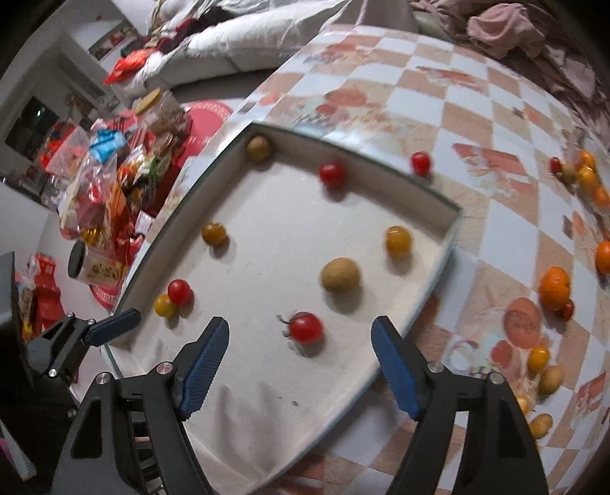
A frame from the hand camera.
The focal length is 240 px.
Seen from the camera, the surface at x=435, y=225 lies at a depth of 16.0 centimetres.
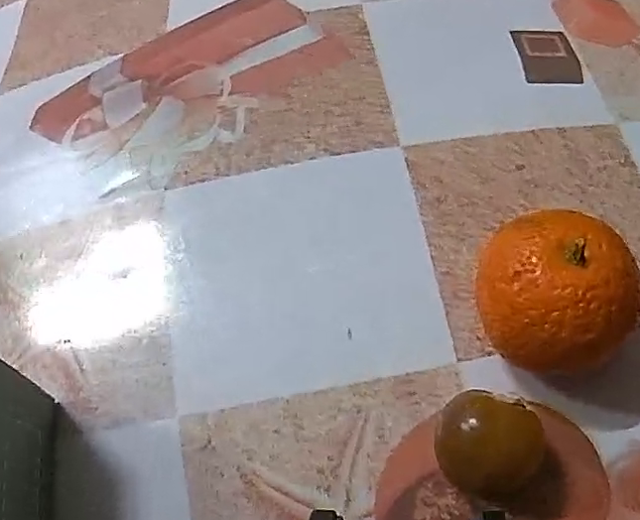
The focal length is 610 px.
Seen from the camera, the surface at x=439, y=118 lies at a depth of 16.9 centimetres.
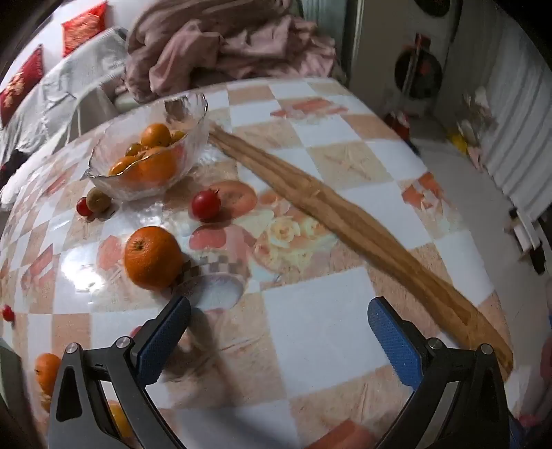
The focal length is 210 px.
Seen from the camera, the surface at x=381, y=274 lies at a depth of 12.2 centimetres.
